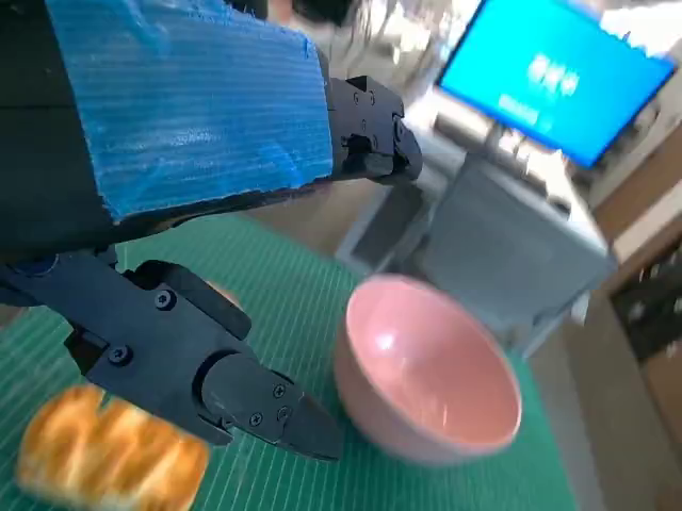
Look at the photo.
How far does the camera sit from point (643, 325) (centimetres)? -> 265.2
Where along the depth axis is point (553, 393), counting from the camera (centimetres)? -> 186.3
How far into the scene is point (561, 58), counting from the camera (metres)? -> 1.132
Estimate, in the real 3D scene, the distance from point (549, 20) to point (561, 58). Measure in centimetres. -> 10.7
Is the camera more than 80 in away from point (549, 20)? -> no
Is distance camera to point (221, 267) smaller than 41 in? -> yes
